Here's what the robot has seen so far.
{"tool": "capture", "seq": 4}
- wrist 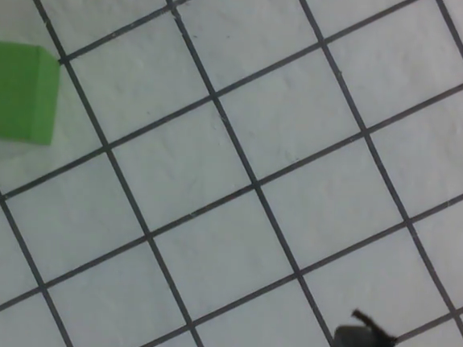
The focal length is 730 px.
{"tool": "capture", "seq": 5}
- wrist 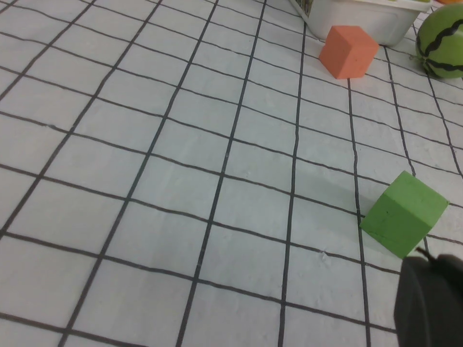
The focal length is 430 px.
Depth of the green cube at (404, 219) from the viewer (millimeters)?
261 millimeters

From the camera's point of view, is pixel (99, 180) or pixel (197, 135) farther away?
Pixel (197, 135)

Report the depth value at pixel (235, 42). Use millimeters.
426 millimeters

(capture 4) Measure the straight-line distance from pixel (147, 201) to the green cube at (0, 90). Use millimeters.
73 millimeters

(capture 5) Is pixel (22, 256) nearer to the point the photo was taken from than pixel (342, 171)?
Yes

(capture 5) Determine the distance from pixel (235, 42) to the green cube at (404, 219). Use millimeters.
248 millimeters

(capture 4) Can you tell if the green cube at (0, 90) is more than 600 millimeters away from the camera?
No

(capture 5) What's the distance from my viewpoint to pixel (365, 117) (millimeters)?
394 millimeters

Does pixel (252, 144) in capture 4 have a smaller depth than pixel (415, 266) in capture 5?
No

